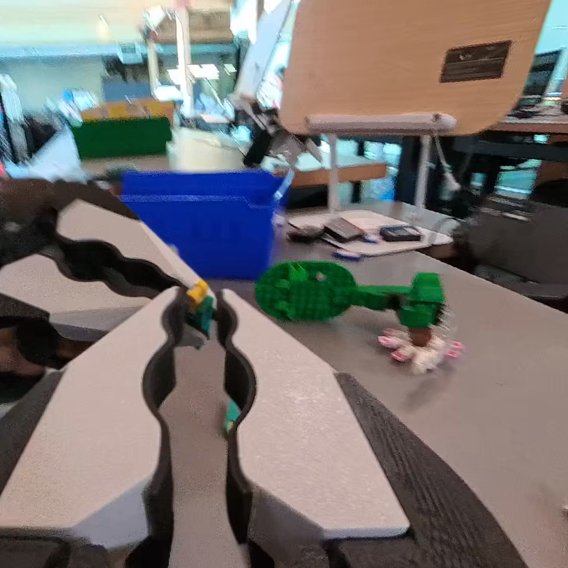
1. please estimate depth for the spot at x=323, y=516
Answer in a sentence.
The spot at x=323, y=516 sits 6.5cm from the camera.
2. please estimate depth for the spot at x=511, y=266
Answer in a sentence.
The spot at x=511, y=266 sits 64.6cm from the camera.
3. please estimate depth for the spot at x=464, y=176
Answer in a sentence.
The spot at x=464, y=176 sits 265.3cm from the camera.
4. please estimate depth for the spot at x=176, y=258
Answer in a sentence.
The spot at x=176, y=258 sits 17.6cm from the camera.
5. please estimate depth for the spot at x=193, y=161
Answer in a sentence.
The spot at x=193, y=161 sits 102.8cm from the camera.
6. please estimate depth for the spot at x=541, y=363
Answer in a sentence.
The spot at x=541, y=363 sits 38.1cm from the camera.
